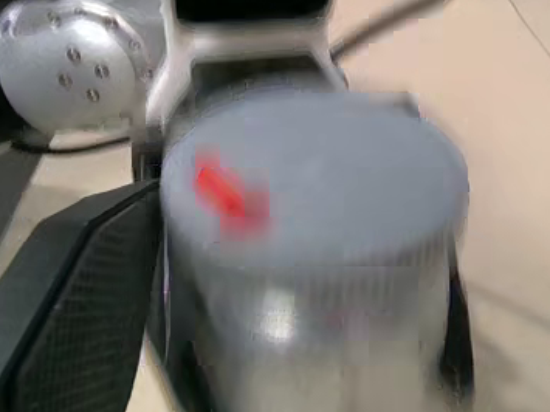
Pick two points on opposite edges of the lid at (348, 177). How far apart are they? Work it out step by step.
Physical size ≈ 4.7 cm
Opposite edges: (161, 189), (466, 170)
Size in the image = √((466 - 161)² + (189 - 170)²) = 306 px
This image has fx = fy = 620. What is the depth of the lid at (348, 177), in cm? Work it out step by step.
Depth = focal length × physical size / size in the image = 620 × 4.7 / 306 = 9.5 cm
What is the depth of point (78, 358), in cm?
6.7
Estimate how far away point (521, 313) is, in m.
0.320
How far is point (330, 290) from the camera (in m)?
0.078
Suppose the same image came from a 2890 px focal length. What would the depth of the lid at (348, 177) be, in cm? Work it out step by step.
Depth = focal length × physical size / size in the image = 2890 × 4.7 / 306 = 44.4 cm
